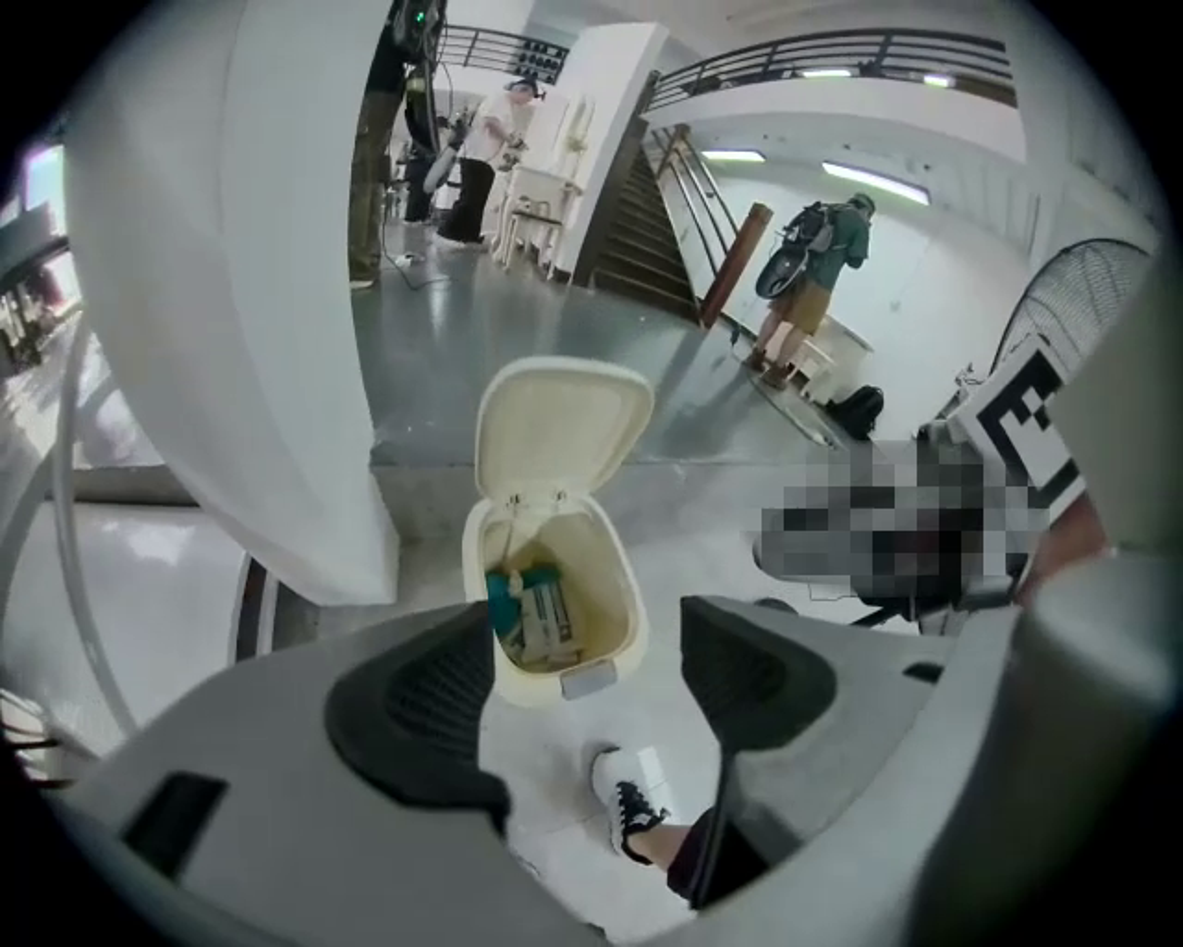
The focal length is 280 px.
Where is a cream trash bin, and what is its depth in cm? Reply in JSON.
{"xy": [561, 422], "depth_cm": 29.8}
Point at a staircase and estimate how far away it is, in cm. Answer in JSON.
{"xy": [638, 265], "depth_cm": 239.4}
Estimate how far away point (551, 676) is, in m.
0.254
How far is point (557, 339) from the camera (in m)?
1.127
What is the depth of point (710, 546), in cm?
102.1
